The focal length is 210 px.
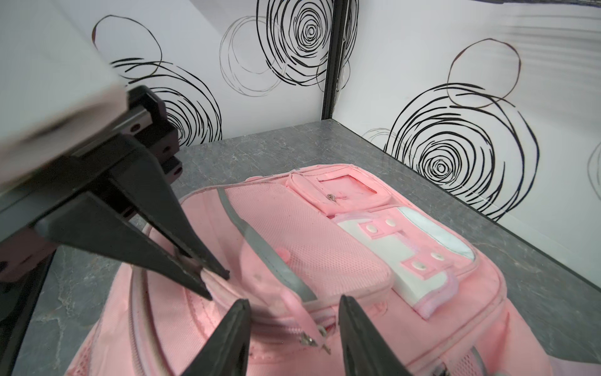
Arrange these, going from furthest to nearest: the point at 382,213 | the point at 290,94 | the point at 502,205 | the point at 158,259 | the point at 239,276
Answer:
the point at 290,94, the point at 502,205, the point at 382,213, the point at 239,276, the point at 158,259

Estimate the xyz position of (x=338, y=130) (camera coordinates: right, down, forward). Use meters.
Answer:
(0.149, -0.173, 0.695)

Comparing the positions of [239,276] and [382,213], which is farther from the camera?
[382,213]

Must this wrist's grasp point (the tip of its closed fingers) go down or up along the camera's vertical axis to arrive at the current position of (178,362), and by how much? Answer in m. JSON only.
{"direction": "down", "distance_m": 0.030}

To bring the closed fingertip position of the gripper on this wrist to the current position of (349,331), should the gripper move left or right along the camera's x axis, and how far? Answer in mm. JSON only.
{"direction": "right", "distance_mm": 22}

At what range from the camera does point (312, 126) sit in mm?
707

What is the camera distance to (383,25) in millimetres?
571

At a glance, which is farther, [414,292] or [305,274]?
[414,292]

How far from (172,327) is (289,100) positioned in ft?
2.302

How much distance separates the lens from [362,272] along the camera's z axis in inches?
6.03

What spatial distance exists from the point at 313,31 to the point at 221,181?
51.9 centimetres

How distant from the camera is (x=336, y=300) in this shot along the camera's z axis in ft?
0.401

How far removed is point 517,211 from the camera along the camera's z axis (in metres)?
0.406

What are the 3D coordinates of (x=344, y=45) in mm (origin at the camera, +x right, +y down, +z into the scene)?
(171, -438, 700)

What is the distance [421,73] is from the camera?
0.512 metres

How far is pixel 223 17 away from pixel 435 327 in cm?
67.7

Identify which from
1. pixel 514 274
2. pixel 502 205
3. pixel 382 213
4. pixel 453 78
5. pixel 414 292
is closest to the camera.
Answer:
pixel 414 292

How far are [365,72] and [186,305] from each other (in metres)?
0.724

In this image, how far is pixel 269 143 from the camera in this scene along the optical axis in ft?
1.990

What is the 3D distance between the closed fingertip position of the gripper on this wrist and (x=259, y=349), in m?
0.033

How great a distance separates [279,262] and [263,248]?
19mm

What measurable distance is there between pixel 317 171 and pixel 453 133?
13.85 inches

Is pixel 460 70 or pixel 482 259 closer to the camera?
pixel 482 259

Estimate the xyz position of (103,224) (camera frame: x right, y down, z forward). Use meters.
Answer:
(-0.082, 0.015, 0.090)

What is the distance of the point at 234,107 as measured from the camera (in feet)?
2.124

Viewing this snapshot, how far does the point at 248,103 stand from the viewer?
66.2cm

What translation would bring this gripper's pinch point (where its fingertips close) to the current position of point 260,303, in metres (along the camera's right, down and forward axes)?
(-0.015, 0.005, 0.012)
